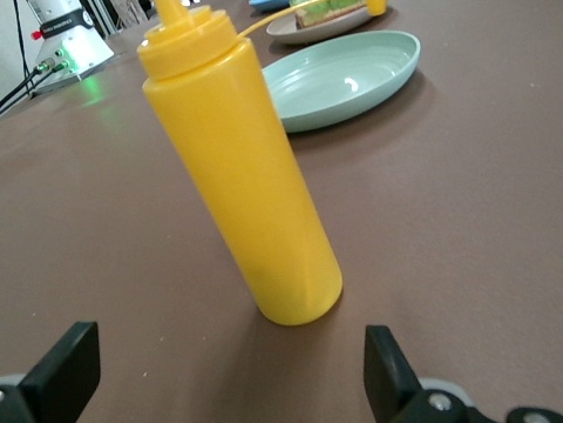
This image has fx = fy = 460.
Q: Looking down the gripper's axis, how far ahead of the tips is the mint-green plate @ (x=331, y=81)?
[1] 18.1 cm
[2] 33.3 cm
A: 2
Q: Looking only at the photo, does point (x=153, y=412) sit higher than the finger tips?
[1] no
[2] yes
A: 1
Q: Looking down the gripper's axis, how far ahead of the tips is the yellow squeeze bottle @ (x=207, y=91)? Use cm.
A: 1.1 cm
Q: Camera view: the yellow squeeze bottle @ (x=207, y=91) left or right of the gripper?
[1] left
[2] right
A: 1
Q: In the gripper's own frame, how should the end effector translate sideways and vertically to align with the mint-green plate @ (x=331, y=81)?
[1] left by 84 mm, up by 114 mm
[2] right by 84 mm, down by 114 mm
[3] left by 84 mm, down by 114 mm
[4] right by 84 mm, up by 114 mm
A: 4
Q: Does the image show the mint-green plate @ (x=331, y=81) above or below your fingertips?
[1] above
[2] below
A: 1
